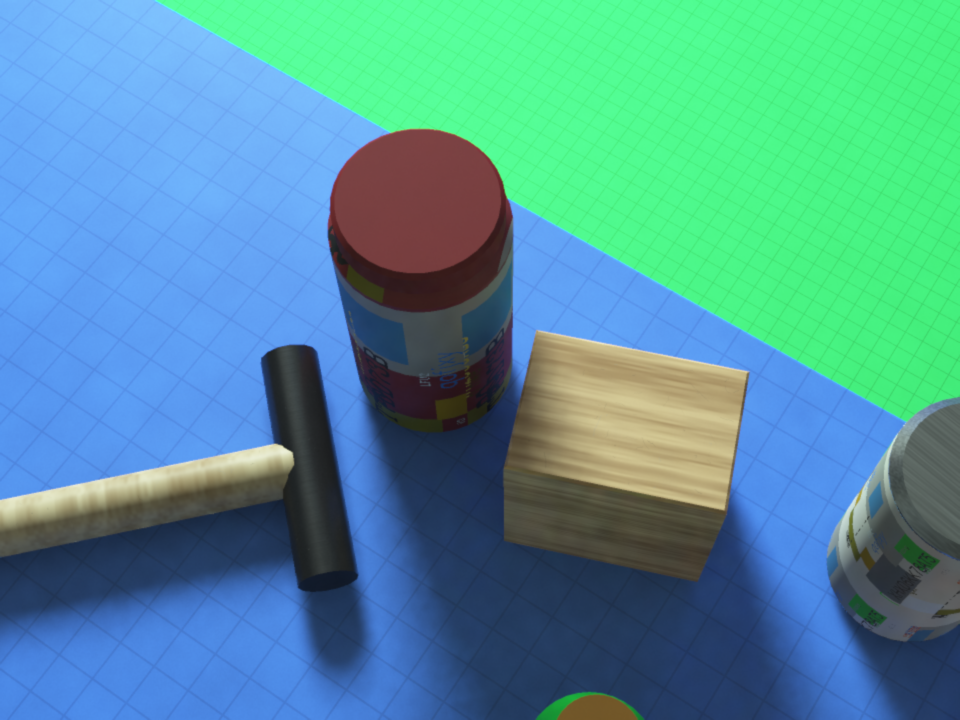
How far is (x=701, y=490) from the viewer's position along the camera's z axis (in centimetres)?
55.4

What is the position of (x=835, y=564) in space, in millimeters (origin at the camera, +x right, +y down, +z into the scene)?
(153, 88, 617)

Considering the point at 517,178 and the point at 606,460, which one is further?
the point at 517,178

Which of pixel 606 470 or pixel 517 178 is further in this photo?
pixel 517 178

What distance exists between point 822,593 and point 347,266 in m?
0.258

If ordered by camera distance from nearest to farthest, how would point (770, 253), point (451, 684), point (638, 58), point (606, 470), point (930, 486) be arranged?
point (930, 486), point (606, 470), point (451, 684), point (770, 253), point (638, 58)

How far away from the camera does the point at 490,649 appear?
624 mm

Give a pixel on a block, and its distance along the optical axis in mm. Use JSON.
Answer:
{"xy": [622, 455], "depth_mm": 560}

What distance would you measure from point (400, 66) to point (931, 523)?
1322 millimetres

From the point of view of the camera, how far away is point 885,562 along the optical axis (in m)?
0.559

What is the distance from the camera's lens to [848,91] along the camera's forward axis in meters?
1.720

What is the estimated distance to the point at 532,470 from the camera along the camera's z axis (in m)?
0.558

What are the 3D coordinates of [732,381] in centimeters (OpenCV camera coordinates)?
(10.1, 0.9, 57.3)

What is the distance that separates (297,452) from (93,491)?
9.1 cm

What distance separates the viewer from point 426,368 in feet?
1.958

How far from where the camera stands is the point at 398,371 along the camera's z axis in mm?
604

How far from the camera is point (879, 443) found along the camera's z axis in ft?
2.171

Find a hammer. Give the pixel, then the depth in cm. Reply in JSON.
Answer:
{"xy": [220, 485], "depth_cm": 63.3}

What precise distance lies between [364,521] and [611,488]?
0.142 metres
